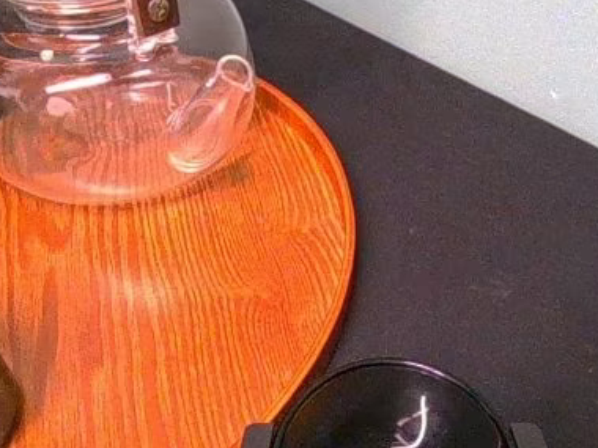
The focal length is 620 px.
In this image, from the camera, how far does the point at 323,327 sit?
9.37 inches

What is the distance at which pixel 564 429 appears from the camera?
0.717 feet

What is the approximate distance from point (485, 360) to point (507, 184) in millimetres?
118

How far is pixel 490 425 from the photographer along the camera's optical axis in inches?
6.60

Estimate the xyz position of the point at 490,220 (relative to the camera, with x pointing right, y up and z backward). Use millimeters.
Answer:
(96, 2, -304)

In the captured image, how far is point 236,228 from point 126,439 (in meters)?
0.112

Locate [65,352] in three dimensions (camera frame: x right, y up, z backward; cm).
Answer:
(-9.1, -5.1, -25.1)

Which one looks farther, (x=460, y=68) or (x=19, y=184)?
(x=460, y=68)

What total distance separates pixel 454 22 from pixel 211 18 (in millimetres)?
177

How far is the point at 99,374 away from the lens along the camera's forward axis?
0.795 feet

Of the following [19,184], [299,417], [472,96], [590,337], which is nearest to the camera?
[299,417]

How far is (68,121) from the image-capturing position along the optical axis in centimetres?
27.7

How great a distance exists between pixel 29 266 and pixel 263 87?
0.518 feet

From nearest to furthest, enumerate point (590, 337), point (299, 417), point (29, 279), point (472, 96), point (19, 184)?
1. point (299, 417)
2. point (590, 337)
3. point (29, 279)
4. point (19, 184)
5. point (472, 96)

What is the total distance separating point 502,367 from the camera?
0.788 ft

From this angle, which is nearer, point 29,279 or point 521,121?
point 29,279

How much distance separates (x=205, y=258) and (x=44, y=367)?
0.079 metres

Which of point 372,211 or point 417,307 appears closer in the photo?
point 417,307

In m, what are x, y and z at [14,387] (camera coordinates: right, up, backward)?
(-0.102, -0.059, -0.232)

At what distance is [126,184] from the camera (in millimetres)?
292

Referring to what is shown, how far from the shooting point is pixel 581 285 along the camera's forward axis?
270 mm

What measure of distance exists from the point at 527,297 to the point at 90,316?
18.7 cm

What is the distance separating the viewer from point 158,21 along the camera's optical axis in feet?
0.851
